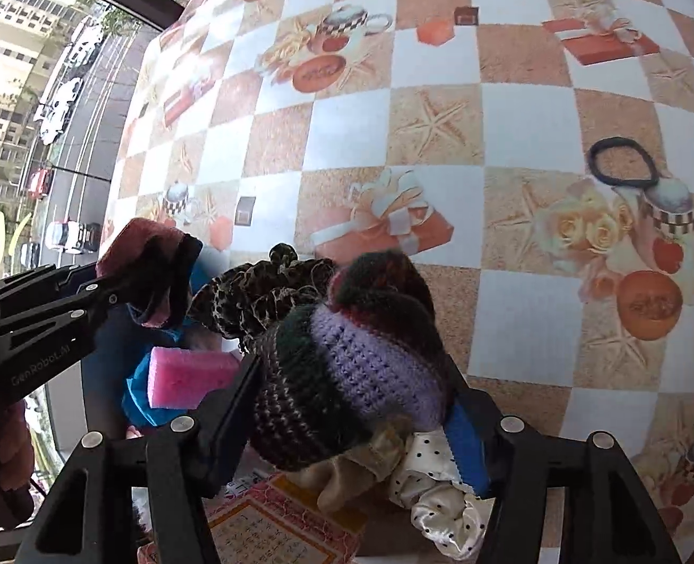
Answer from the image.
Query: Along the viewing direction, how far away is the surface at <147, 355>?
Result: approx. 24.4 centimeters
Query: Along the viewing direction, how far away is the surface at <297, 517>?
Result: approx. 16.1 centimeters
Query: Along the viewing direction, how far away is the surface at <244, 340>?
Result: approx. 21.0 centimeters
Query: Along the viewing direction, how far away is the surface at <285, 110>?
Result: approx. 25.0 centimeters
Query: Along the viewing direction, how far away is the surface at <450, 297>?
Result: approx. 18.8 centimeters
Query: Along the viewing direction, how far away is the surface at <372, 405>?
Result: approx. 8.6 centimeters
